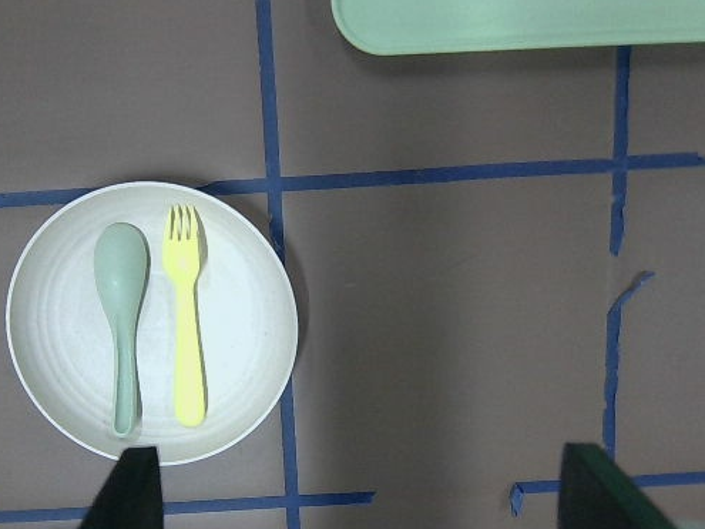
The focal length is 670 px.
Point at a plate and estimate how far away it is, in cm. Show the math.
Position in the image: (242, 317)
Edge pixels: (6, 323), (296, 323)
Size in pixels = 296 − 6 = 290 px
Actual size ≈ 20.1 cm
Distance = focal length × actual size ÷ size in pixels = 670 × 20.1 ÷ 290 = 46.4 cm
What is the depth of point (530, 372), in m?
0.49
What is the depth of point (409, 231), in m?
0.47
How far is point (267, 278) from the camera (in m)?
0.47
